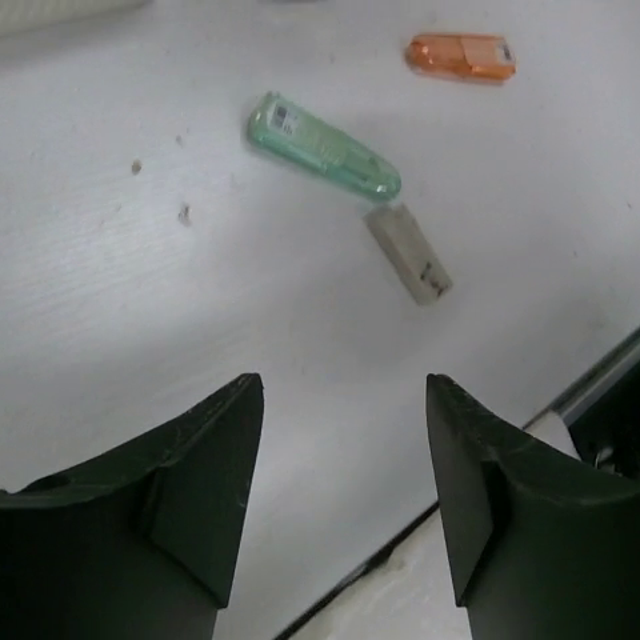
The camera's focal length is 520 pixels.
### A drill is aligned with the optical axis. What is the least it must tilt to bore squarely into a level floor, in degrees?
28

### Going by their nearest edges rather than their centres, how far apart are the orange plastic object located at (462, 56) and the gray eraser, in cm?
9.9

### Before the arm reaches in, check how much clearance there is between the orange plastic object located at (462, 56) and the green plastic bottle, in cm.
8.0

